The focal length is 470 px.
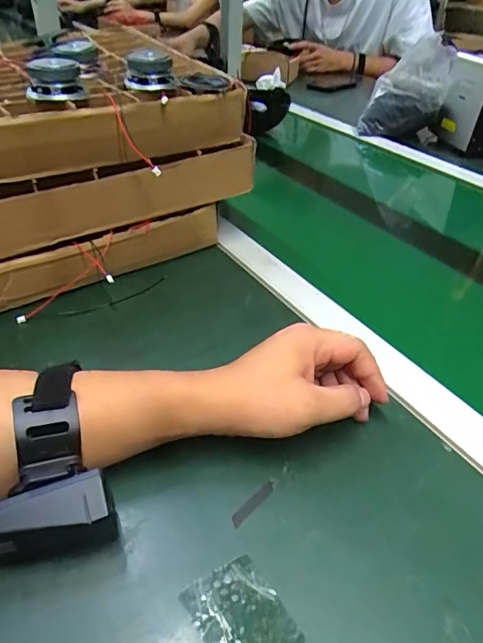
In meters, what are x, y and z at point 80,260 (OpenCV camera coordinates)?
(-0.157, -0.059, 0.461)

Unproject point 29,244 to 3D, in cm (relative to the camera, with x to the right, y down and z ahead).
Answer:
(-19.1, -7.0, 42.6)

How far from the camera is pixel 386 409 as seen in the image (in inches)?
14.28

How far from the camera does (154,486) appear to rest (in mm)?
323

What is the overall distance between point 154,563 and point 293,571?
0.081 metres

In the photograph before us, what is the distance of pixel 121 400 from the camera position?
29.9 centimetres

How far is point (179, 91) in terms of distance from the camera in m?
0.447

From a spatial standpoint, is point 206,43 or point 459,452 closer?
point 459,452

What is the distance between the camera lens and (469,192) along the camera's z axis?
82.5 cm

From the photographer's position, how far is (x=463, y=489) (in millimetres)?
314

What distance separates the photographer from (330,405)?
0.315 metres

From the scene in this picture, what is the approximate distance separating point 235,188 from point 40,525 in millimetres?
380

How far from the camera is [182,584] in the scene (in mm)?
269

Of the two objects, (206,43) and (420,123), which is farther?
(206,43)

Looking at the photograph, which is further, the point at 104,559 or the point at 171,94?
the point at 171,94

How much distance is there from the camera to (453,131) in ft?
2.804

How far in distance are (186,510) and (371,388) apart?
15.6cm

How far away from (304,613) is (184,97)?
0.417 m

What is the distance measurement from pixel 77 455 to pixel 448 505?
0.778 ft

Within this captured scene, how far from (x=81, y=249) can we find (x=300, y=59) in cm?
100.5

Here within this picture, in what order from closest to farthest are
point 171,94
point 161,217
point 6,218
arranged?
point 6,218 < point 171,94 < point 161,217

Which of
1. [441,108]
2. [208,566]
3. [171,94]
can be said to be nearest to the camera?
[208,566]

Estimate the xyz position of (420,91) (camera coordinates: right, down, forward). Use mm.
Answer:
(315, -406, 835)
